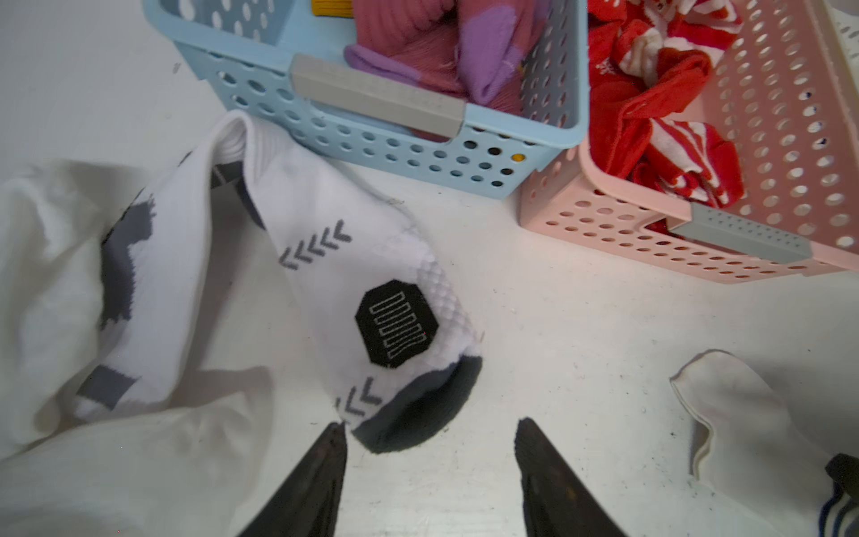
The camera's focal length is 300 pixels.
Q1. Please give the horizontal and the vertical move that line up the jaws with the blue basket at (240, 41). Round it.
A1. Left by 8 centimeters, then up by 11 centimeters.

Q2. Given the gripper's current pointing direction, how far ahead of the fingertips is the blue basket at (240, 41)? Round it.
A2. Approximately 9 centimeters.

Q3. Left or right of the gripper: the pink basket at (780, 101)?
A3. Right.

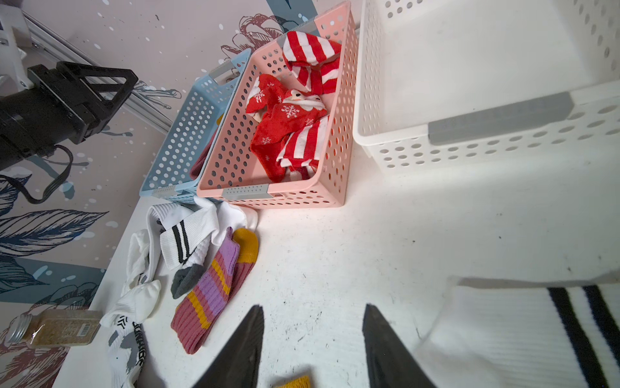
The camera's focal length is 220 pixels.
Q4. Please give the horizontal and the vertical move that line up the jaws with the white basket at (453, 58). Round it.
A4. Right by 18 centimeters, then up by 11 centimeters.

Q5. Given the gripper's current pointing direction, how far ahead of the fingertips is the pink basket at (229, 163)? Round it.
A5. Approximately 28 centimeters.

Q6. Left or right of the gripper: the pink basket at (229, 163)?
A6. Left.

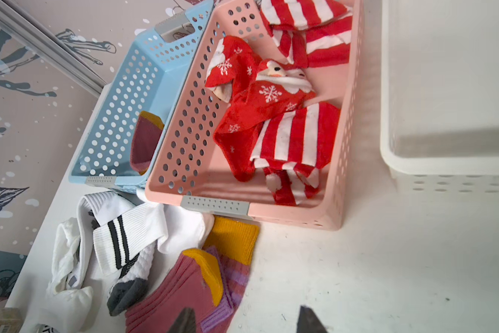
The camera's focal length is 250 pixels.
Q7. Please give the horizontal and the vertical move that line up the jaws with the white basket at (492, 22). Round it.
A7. Right by 24 centimeters, then up by 10 centimeters.

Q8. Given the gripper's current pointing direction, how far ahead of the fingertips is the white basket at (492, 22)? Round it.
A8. Approximately 22 centimeters.

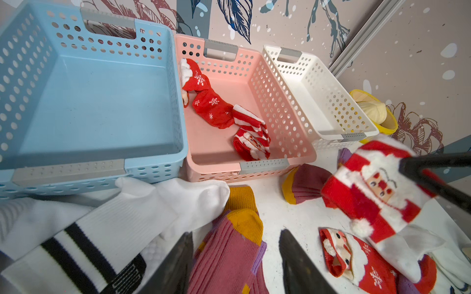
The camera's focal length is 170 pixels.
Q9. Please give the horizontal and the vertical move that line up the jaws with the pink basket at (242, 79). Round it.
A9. Right by 2 centimeters, then up by 3 centimeters.

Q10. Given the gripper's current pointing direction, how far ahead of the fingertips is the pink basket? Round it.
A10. Approximately 41 centimeters.

